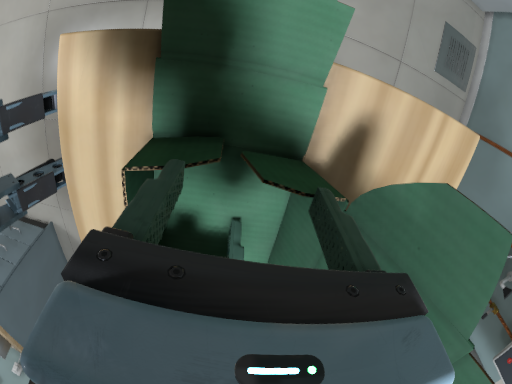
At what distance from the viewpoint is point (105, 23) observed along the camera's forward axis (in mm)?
741

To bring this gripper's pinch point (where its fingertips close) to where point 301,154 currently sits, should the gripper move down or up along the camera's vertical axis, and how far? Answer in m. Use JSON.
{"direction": "up", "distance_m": 0.031}

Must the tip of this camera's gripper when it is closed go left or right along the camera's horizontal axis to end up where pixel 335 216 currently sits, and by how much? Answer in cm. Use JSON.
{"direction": "right", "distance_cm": 4.7}

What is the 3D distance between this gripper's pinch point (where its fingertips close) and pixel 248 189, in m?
0.079

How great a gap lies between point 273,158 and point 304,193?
0.174 ft

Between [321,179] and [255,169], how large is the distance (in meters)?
0.060

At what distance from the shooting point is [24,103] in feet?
1.087

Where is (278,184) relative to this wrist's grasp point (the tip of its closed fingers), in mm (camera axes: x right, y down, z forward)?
(18, -2, -1)

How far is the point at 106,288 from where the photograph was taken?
4.6cm

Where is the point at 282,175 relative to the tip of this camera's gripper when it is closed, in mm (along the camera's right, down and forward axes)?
(22, -8, 14)

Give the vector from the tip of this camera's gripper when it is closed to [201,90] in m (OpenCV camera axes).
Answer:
(-0.040, -0.078, 0.024)

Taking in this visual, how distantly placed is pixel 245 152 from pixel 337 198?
78 millimetres

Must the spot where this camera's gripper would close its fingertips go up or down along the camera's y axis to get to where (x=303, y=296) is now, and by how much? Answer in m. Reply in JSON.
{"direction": "down", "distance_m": 0.031}

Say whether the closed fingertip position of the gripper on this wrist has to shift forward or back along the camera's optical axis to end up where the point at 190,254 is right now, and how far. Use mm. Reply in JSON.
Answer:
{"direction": "back", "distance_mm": 90}

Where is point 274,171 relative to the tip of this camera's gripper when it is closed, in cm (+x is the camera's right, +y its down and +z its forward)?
(1.7, -1.1, 1.6)

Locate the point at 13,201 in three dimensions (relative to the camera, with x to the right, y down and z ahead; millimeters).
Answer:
(-618, 24, 385)

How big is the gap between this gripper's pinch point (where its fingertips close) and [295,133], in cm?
7.9

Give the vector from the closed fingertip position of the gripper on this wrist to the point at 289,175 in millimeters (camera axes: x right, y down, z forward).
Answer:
(28, -9, 19)

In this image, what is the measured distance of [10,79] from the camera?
749 mm

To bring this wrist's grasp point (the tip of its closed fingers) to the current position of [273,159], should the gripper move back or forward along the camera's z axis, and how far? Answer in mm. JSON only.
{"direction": "forward", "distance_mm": 39}
